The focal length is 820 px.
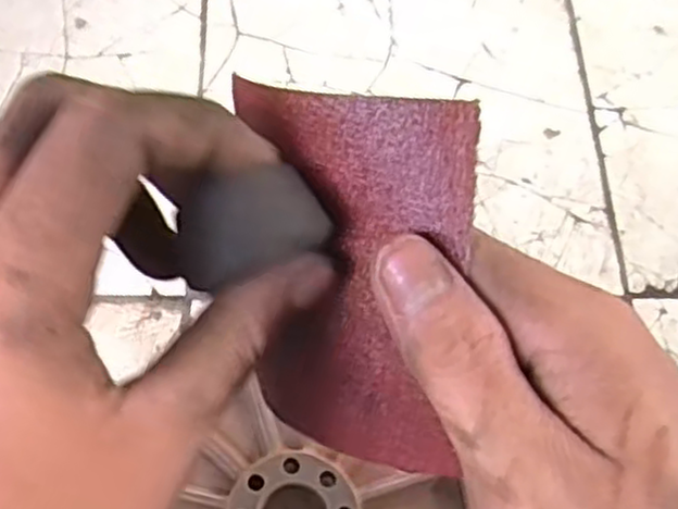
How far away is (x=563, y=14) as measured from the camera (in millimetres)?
880

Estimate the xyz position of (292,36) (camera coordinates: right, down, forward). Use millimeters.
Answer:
(-48, -228, 852)

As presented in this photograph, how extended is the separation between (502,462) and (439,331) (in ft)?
0.09

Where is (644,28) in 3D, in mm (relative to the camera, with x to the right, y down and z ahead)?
(327, -241, 879)

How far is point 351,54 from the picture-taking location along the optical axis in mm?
848

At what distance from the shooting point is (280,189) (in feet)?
0.57

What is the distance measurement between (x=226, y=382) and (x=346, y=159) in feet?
0.18

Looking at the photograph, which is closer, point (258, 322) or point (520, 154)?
point (258, 322)

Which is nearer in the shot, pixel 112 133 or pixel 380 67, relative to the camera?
pixel 112 133

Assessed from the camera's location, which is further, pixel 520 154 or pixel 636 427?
pixel 520 154

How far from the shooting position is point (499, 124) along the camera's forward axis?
2.701 ft

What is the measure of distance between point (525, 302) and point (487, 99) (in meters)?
0.69

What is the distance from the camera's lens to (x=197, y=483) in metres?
0.61

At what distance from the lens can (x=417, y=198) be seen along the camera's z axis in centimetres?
17.6

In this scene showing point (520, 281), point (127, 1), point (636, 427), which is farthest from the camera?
point (127, 1)

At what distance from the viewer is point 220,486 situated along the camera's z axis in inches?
24.25

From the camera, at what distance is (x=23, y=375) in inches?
5.45

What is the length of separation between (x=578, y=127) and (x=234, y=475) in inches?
18.89

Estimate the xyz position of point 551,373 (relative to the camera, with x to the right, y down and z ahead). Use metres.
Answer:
(0.042, 0.023, 0.161)

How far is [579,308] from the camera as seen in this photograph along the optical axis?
0.536ft

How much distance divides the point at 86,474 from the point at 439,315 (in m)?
0.07

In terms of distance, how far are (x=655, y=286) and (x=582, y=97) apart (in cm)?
21.1

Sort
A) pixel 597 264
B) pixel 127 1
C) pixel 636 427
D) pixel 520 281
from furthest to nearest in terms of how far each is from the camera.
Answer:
pixel 127 1, pixel 597 264, pixel 520 281, pixel 636 427
